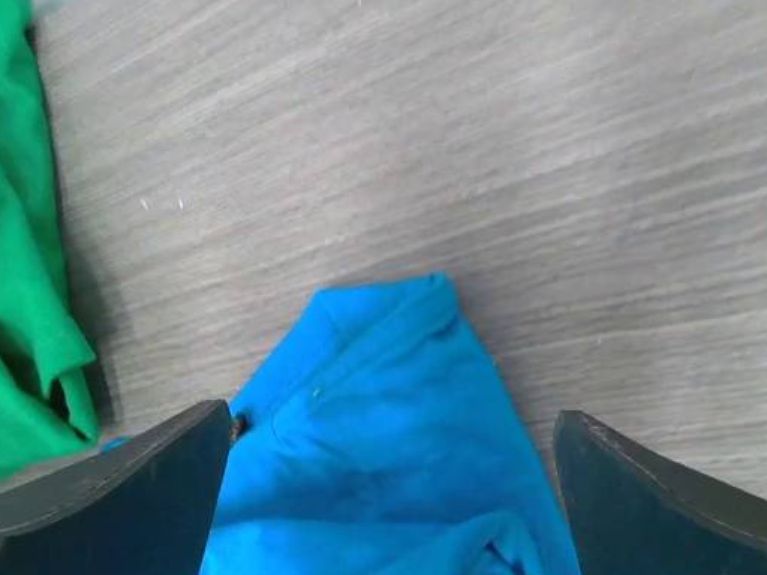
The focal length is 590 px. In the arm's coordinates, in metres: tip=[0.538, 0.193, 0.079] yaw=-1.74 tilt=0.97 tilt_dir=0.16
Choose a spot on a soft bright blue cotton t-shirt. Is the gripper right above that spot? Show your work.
Soft bright blue cotton t-shirt: pixel (388, 571)
Where the gripper would land: (444, 413)
Gap right in the image ~ -0.015 m
Gap up in the image ~ -0.049 m
Image right, in the arm's axes = (cos(yaw), sin(yaw)) = (cos(-1.74), sin(-1.74)) = (-0.168, -0.986)
Image up, in the arm's axes = (-sin(yaw), cos(yaw)) = (0.986, -0.168)
Move = gap right * image right + gap up * image up = -0.015 * (-0.168, -0.986) + (-0.049) * (0.986, -0.168) = (-0.046, 0.023) m
Goal = tip + move = (0.538, 0.193) + (-0.046, 0.023) = (0.492, 0.216) m
Distance to move = sqrt((-0.046)**2 + 0.023**2) = 0.051 m
Lined up (within 0.02 m)? 0.051 >= 0.02, so no
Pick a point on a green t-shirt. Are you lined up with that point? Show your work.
Green t-shirt: pixel (2, 348)
Where the gripper would land: (444, 413)
Gap right in the image ~ -0.186 m
Gap up in the image ~ 0.021 m
Image right, in the arm's axes = (cos(yaw), sin(yaw)) = (cos(-1.74), sin(-1.74)) = (-0.168, -0.986)
Image up, in the arm's axes = (-sin(yaw), cos(yaw)) = (0.986, -0.168)
Move = gap right * image right + gap up * image up = -0.186 * (-0.168, -0.986) + 0.021 * (0.986, -0.168) = (0.052, 0.180) m
Goal = tip + move = (0.538, 0.193) + (0.052, 0.180) = (0.590, 0.373) m
Distance to move = sqrt(0.052**2 + 0.180**2) = 0.187 m
Lined up (within 0.02 m)? 0.187 >= 0.02, so no
